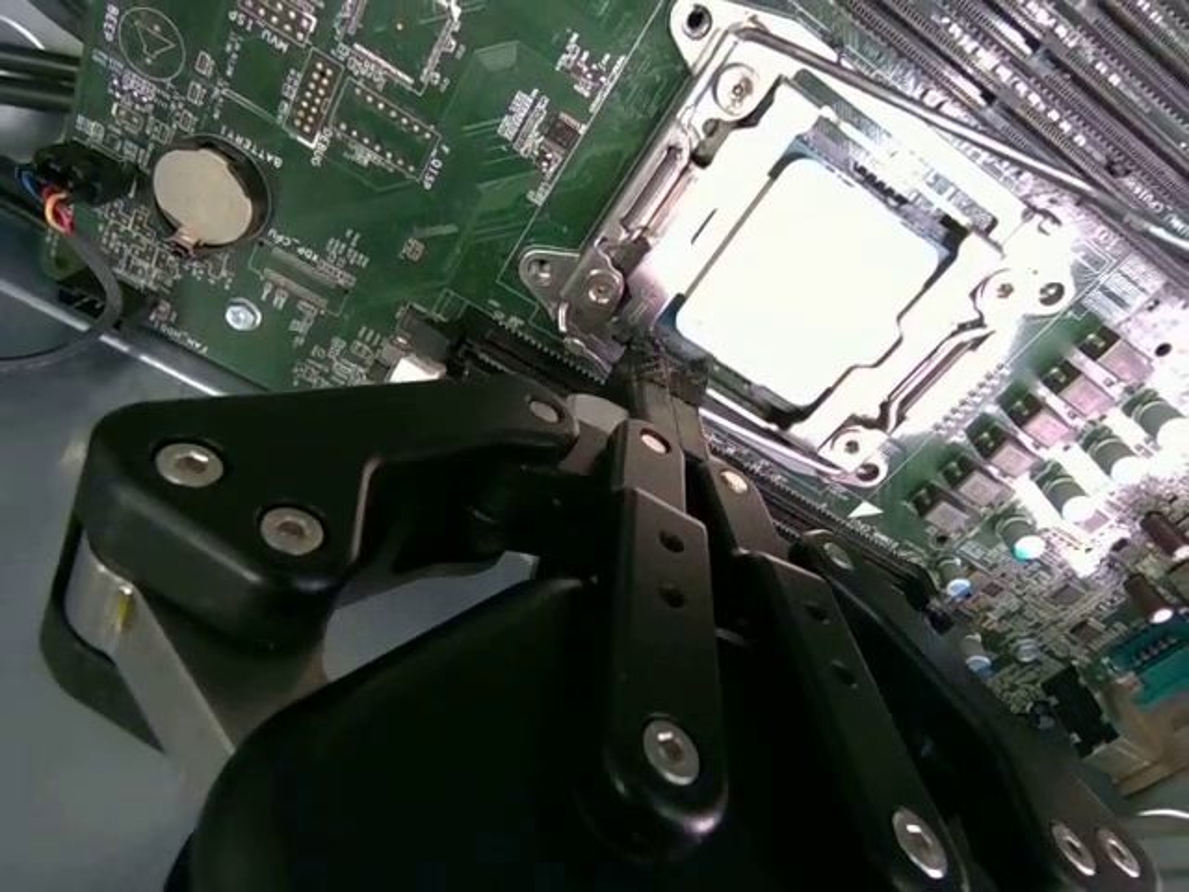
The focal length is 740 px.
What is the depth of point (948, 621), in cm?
19.5
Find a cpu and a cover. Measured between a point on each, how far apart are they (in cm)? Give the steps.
Cpu: at (820, 279), depth: about 14.9 cm
Cover: at (643, 242), depth: about 14.8 cm
Gap across the image: about 3.7 cm
Depth gap = 14.9 - 14.8 = 0.1 cm
Total distance = sqrt(gap across the image^2 + depth gap^2) = sqrt(3.7^2 + 0.1^2) = 3.7 cm
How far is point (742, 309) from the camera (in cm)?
15.3
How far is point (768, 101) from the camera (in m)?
0.134
